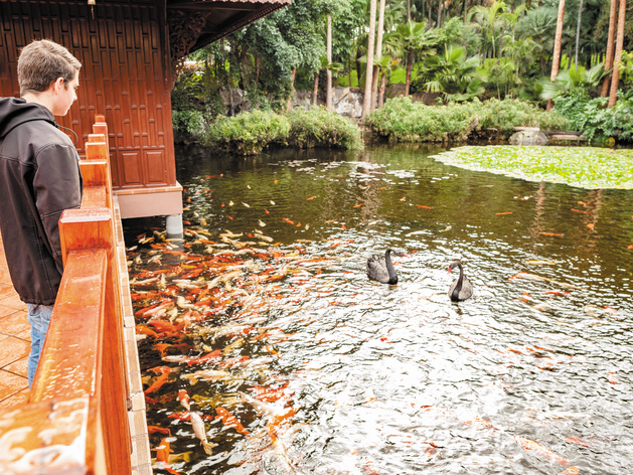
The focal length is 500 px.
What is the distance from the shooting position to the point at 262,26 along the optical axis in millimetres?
21703

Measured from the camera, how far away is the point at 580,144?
82.3 ft

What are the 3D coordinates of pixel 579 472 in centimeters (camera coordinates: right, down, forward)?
(199, 178, 390)

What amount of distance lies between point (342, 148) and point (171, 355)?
732 inches

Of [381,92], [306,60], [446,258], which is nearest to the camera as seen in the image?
[446,258]

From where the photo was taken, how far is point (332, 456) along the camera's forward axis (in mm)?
3953

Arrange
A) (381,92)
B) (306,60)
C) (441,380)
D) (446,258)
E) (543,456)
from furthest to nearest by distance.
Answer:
(381,92)
(306,60)
(446,258)
(441,380)
(543,456)

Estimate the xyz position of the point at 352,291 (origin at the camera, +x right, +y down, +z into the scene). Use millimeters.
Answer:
(501, 750, 7027)

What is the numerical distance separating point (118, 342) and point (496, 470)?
3.28 m

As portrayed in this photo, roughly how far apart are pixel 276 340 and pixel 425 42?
32.6 metres

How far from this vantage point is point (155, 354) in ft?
17.2

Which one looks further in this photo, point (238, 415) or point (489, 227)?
point (489, 227)

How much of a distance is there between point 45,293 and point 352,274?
17.9 ft

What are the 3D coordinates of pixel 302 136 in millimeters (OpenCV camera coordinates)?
(-645, -4569, 22579)

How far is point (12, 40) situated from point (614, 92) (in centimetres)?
2626

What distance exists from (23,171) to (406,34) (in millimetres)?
34661

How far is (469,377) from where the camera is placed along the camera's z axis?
199 inches

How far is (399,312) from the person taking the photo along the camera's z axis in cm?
641

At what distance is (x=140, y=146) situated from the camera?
8.59 m

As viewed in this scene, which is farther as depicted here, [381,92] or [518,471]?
[381,92]

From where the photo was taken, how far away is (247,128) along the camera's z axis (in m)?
20.4

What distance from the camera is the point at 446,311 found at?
254 inches

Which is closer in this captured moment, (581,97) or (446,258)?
(446,258)
